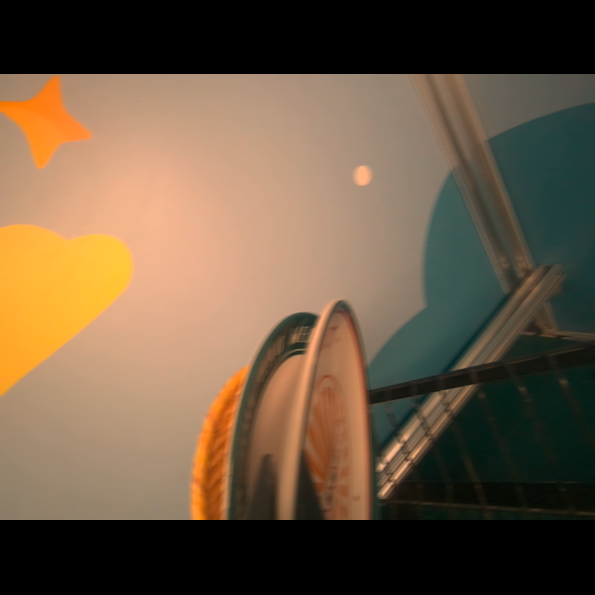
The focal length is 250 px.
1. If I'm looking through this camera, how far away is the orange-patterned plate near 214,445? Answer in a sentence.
The distance from the camera to the orange-patterned plate near 214,445 comes out to 14.7 cm.
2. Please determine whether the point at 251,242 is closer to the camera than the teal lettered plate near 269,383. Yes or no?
no
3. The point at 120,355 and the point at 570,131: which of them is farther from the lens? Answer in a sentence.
Out of the point at 120,355 and the point at 570,131, the one further from the camera is the point at 570,131.
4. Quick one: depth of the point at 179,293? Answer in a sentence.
Measured from the camera, the point at 179,293 is 28.4 cm away.
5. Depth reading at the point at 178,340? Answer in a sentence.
The point at 178,340 has a depth from the camera of 28.4 cm.
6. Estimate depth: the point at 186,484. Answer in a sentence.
Relative to the camera, the point at 186,484 sits at a depth of 28.8 cm.
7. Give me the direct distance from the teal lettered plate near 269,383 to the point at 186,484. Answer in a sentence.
The segment joining the teal lettered plate near 269,383 and the point at 186,484 has a length of 26.1 cm.
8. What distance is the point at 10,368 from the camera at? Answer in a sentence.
The camera is separated from the point at 10,368 by 22.3 cm.
